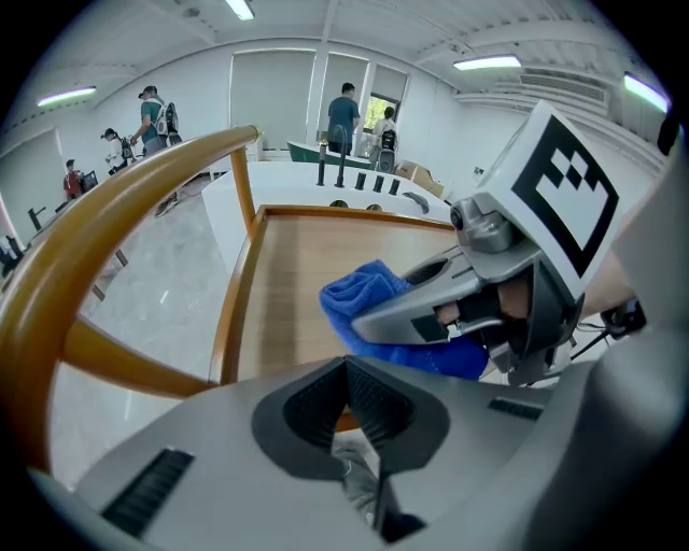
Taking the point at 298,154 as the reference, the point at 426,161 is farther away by 1.3 m.
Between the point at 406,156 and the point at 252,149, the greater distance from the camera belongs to the point at 406,156.
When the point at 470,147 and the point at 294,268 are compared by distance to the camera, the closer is the point at 294,268.
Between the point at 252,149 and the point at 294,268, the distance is 3.4 m.
